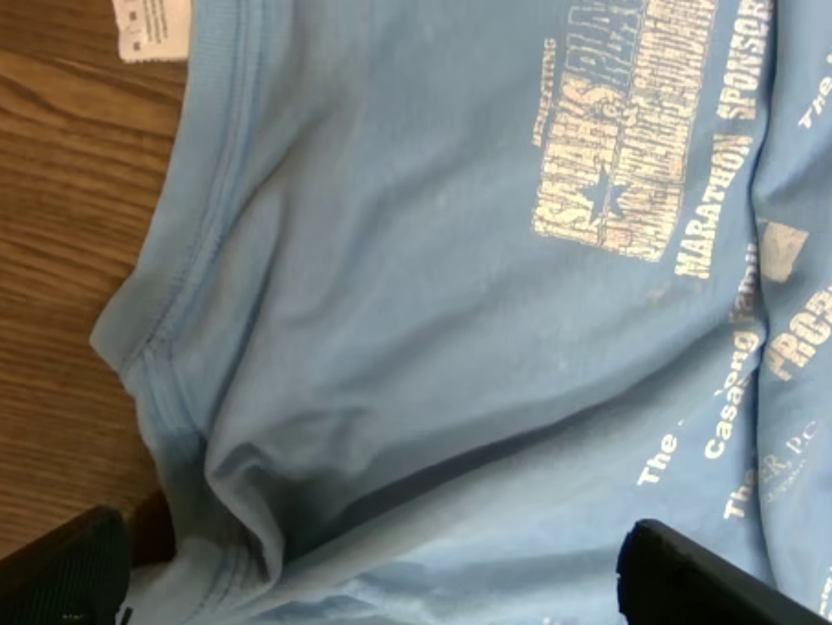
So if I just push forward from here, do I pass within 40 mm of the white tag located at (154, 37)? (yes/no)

No

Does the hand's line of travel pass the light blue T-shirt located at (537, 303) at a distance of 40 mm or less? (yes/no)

No

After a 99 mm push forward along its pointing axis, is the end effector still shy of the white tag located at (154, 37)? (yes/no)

Yes

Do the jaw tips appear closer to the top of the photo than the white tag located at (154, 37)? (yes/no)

No

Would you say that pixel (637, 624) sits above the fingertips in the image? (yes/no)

No

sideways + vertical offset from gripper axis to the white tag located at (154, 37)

68 mm to the left, then 73 mm up

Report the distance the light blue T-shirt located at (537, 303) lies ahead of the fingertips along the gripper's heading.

120 mm

